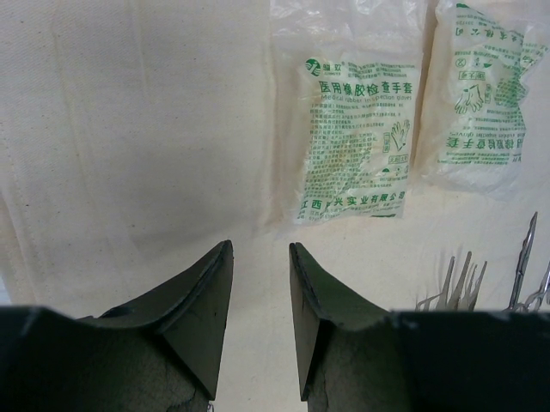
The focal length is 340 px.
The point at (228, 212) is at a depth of 17.8 cm.
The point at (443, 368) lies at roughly 3.0 cm from the camera.
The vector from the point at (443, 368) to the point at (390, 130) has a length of 17.1 cm.
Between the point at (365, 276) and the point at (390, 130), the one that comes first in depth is the point at (390, 130).
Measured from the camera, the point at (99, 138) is 14.2 cm away.
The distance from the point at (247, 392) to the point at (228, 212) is 13.2 cm.
